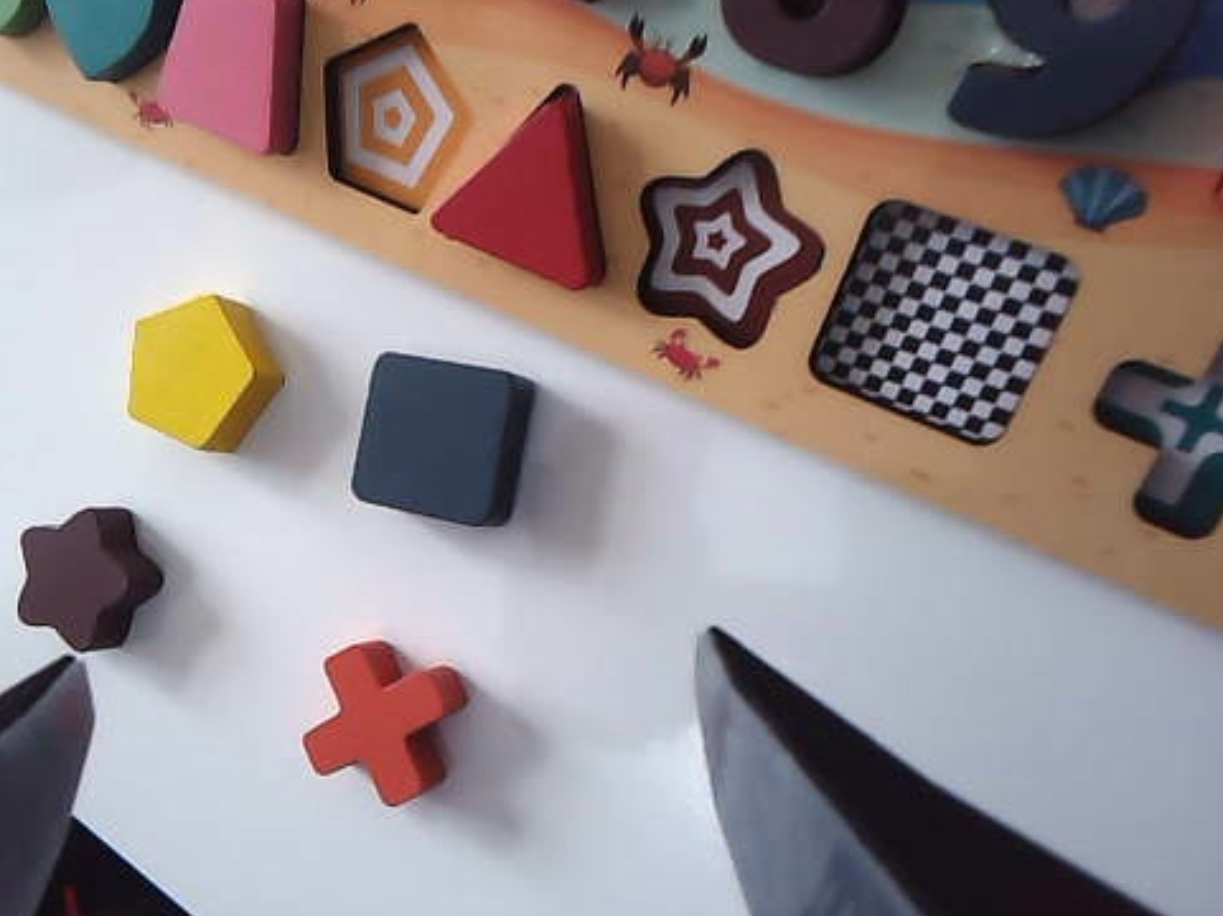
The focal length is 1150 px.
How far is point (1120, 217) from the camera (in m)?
0.182
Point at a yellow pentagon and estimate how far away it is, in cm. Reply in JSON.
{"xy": [207, 367], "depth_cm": 26.2}
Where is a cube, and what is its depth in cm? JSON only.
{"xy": [443, 438], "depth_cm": 23.6}
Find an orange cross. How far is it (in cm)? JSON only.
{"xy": [385, 721], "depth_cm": 24.5}
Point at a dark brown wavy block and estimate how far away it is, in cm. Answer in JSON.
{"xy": [90, 578], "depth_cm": 27.5}
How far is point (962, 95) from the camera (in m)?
0.184
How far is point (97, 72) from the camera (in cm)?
26.9
